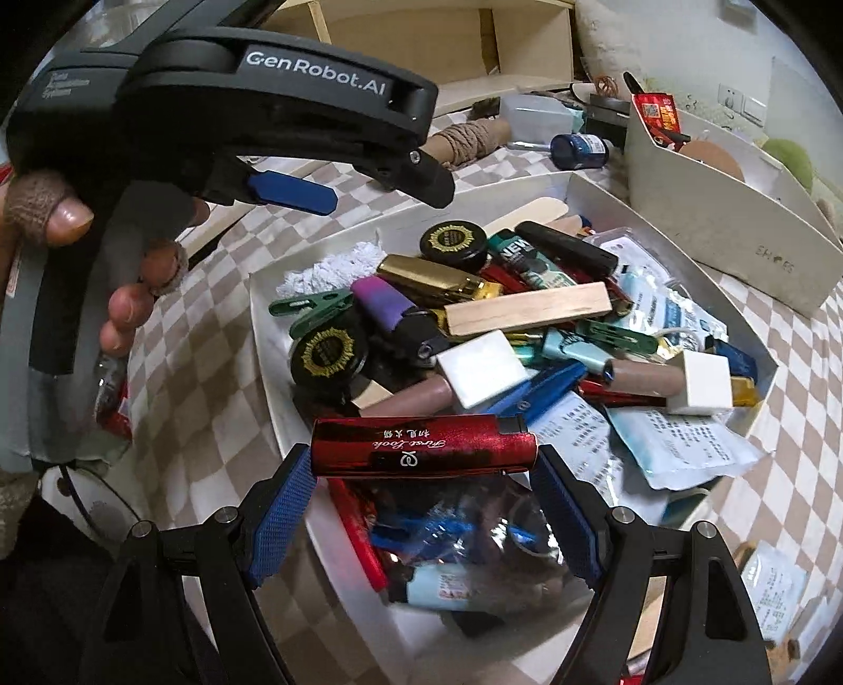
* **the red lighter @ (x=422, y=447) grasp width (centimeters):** 2.1
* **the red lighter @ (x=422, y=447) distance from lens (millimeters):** 103
